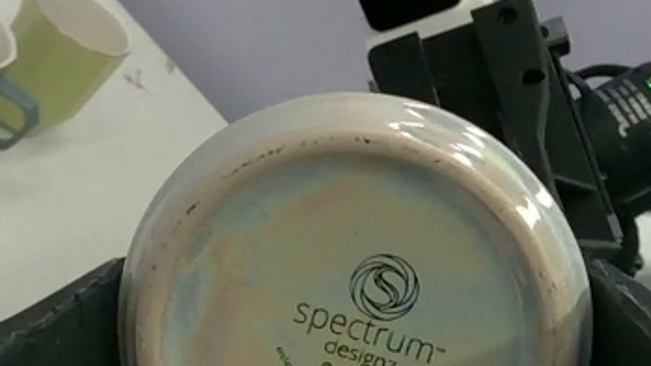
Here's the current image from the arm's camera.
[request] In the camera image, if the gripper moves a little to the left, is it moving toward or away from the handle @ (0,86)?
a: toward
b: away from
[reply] a
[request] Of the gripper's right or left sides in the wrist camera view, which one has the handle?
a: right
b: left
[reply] b
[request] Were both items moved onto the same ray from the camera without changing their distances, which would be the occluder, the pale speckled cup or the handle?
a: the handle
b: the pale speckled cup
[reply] b
